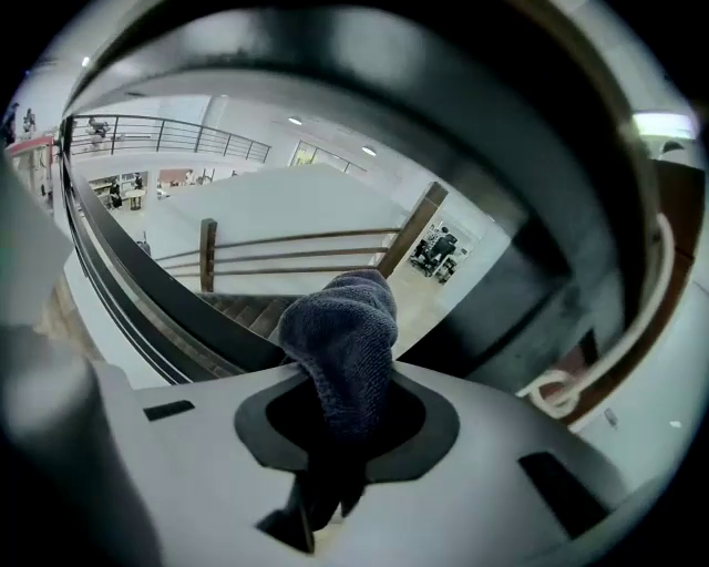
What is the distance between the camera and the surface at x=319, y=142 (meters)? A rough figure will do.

~5.22 m.

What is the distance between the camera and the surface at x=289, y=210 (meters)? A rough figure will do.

~1.47 m.

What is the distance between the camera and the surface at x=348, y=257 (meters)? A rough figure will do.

~1.59 m.

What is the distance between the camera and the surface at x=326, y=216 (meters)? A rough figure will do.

~1.46 m.

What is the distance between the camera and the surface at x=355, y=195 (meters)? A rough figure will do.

~1.36 m.

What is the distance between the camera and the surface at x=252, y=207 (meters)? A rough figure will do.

~1.49 m.

